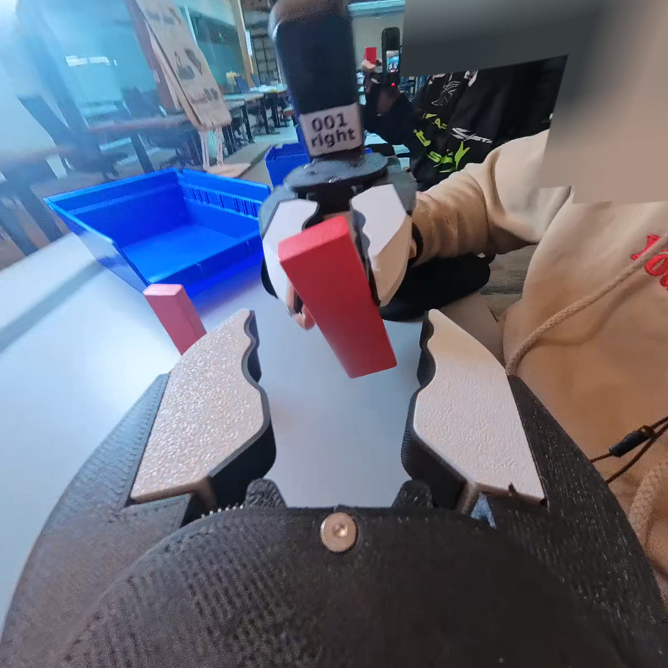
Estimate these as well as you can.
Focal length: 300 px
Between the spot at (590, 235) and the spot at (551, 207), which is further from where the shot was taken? The spot at (551, 207)
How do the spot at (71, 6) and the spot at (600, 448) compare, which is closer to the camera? The spot at (600, 448)
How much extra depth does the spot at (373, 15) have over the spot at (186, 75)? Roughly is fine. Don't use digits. Three hundred ninety-nine centimetres
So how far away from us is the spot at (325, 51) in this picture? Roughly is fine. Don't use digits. Sixteen centimetres
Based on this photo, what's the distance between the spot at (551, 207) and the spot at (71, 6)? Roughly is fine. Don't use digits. Six hundred two centimetres
